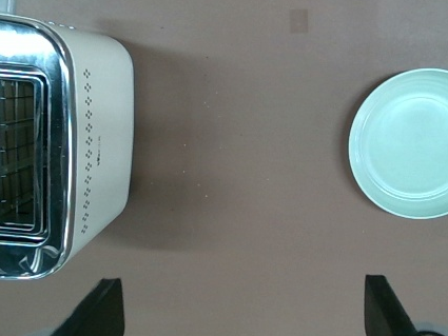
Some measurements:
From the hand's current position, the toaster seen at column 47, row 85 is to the left.
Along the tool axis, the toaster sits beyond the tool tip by 8 inches.
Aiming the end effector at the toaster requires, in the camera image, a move up.
